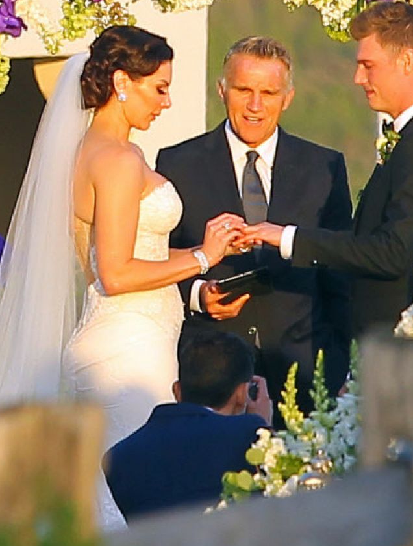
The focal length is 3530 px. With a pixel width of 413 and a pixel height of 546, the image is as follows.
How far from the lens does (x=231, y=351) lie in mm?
10084

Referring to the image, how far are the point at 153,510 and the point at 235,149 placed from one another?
148 inches

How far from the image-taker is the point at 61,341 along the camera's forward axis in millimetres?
13089

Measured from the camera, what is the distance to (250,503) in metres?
4.10

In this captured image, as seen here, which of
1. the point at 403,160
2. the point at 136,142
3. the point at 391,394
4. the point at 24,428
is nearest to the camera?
the point at 24,428

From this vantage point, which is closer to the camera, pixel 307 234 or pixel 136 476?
pixel 136 476

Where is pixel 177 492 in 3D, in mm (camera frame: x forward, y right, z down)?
(9386, -77, 582)

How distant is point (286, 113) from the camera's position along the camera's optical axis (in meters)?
40.9

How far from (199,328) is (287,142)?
0.79 meters

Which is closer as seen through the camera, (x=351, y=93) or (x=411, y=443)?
(x=411, y=443)

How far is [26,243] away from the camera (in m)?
12.9

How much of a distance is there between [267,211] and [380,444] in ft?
28.1

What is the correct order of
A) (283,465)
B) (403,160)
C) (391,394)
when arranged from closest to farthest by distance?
(391,394)
(283,465)
(403,160)

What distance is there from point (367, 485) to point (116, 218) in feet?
25.2

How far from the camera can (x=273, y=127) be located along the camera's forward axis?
1299 cm

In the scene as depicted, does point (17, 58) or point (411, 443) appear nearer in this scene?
point (411, 443)

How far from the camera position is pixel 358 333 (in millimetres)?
11729

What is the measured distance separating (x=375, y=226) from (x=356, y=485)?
727 cm

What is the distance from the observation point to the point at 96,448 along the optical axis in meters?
3.69

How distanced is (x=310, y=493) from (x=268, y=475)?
16.8 feet

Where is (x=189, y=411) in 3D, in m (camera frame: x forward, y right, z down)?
(9.48, -0.04, 0.37)

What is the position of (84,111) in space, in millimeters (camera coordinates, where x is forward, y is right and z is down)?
(12526, -434, -572)

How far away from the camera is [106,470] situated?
9724mm
